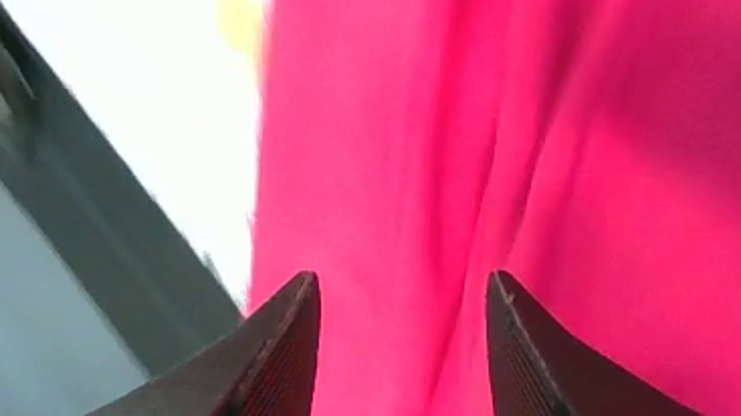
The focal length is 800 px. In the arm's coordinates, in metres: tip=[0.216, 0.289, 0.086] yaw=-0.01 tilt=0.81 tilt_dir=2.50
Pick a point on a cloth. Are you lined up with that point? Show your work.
Cloth: at (661, 17)
Going straight down, the gripper lands at: (592, 170)
Gap right in the image ≈ 0.014 m
Gap up in the image ≈ 0.040 m
Image right, in the arm's axes = (cos(yaw), sin(yaw)) = (cos(-0.01), sin(-0.01)) = (1.000, -0.010)
Image up, in the arm's axes = (-sin(yaw), cos(yaw)) = (0.010, 1.000)
Move = gap right × image right + gap up × image up = 0.014 × (1.000, -0.010) + 0.040 × (0.010, 1.000) = (0.014, 0.040) m
Target = tip + move = (0.216, 0.289) + (0.014, 0.040) = (0.230, 0.329) m
Length of the move = √(0.014² + 0.040²) = 0.042 m
Lined up (within 0.02 m)? 0.042 ≥ 0.02, so no
